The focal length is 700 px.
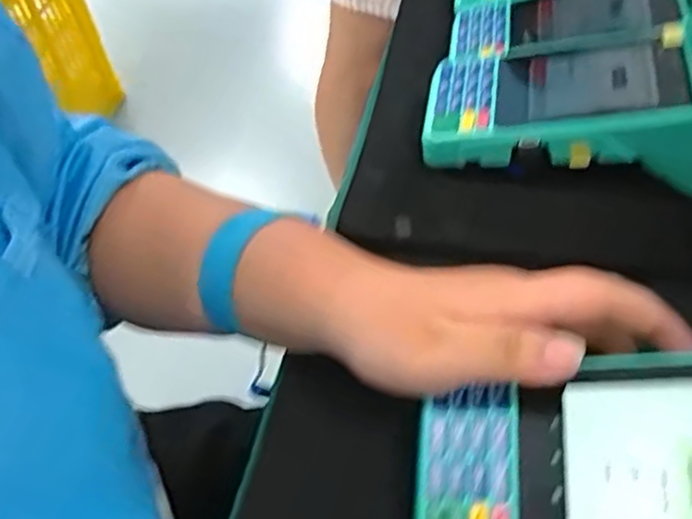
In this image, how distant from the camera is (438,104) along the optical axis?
39.2 centimetres

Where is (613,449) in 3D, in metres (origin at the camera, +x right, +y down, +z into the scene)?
(0.097, 0.068, 0.247)

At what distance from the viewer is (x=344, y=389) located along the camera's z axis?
1.032 ft

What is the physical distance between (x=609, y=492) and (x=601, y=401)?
3.2 centimetres

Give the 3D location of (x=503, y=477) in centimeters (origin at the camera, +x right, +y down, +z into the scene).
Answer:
(6.0, 8.1, 26.1)

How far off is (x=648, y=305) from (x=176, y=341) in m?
0.59

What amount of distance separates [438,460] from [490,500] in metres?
0.03

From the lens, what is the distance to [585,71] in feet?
1.23

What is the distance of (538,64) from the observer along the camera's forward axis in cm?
39.4

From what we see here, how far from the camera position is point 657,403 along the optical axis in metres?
0.25

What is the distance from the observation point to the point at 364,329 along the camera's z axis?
0.926ft

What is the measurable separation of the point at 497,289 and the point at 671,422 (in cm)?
7.7

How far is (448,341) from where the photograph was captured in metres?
0.26

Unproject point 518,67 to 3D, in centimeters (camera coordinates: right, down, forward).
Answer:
(10.2, -11.1, 39.6)

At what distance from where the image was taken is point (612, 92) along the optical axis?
357mm

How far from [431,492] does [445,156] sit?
184mm

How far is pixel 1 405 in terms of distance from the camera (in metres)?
0.22

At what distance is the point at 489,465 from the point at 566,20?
28.8 centimetres
